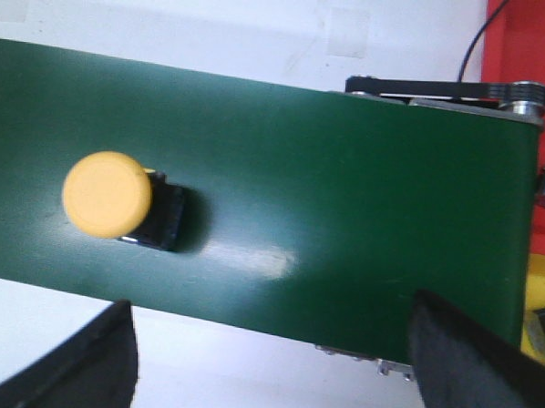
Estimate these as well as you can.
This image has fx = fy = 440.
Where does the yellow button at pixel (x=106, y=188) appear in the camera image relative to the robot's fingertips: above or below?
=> above
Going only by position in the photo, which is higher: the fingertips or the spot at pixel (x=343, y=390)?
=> the fingertips
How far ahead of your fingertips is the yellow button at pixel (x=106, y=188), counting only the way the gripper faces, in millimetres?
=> about 85 mm
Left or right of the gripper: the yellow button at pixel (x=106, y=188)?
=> left
